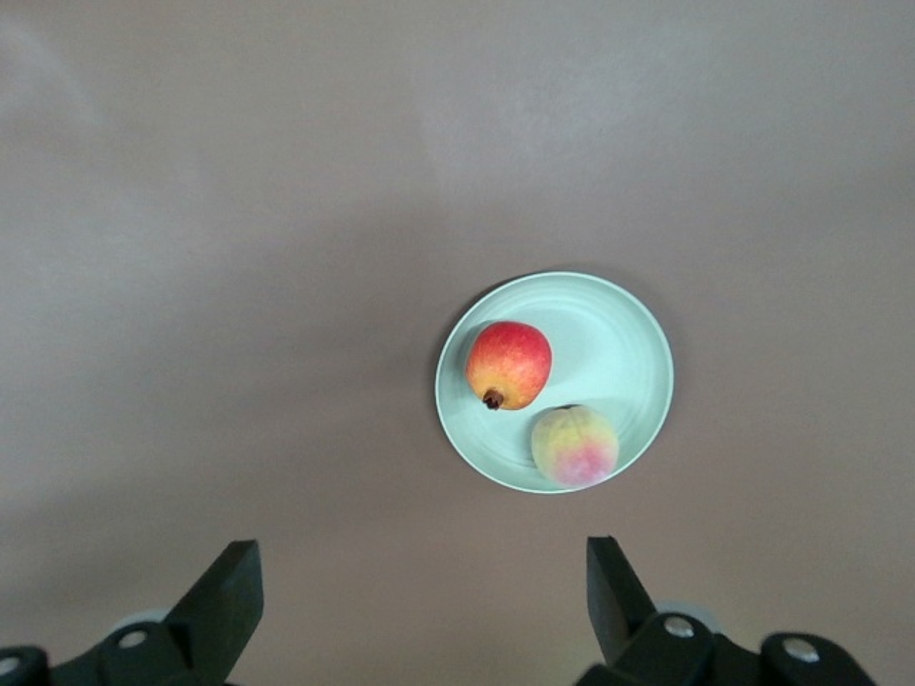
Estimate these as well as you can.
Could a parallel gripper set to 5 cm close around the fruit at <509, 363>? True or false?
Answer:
false
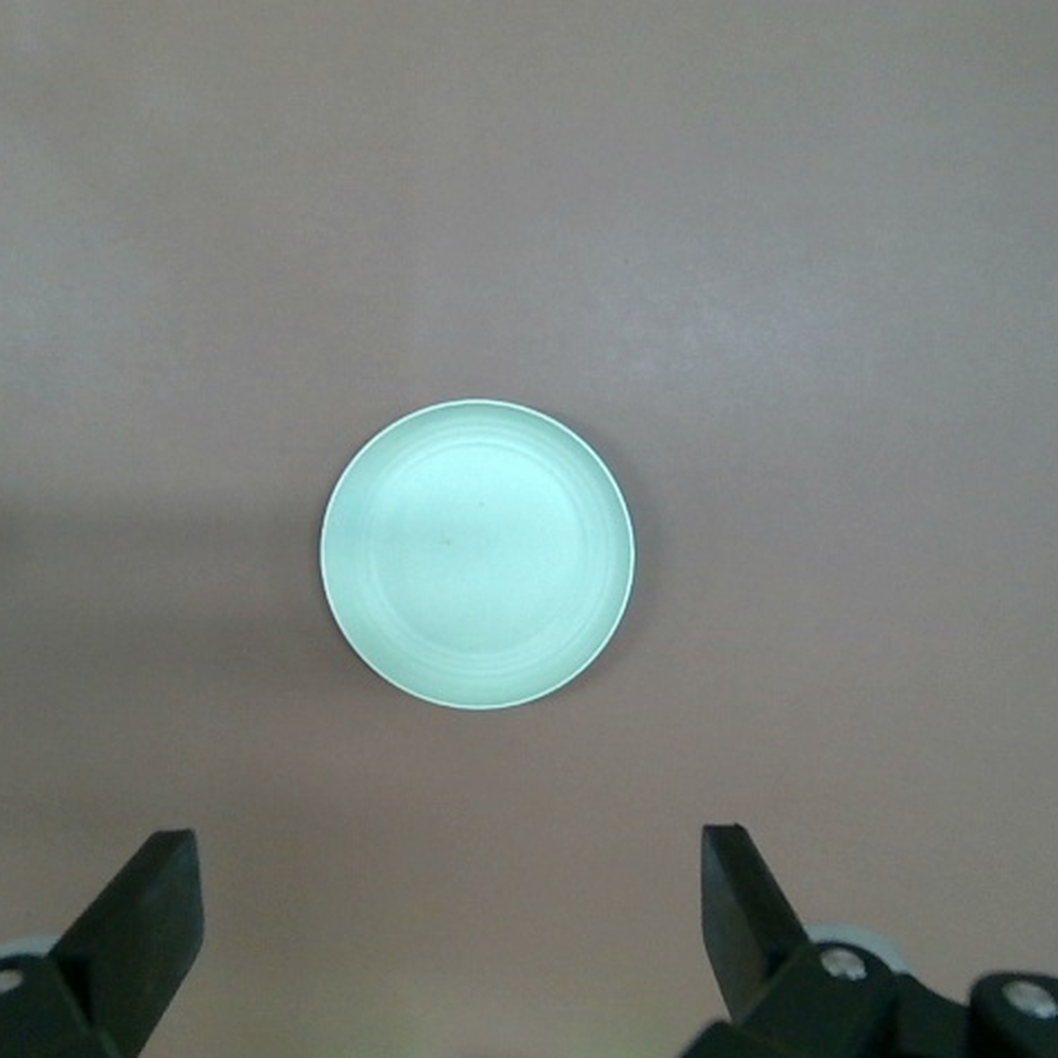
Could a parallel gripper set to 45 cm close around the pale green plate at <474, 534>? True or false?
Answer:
true
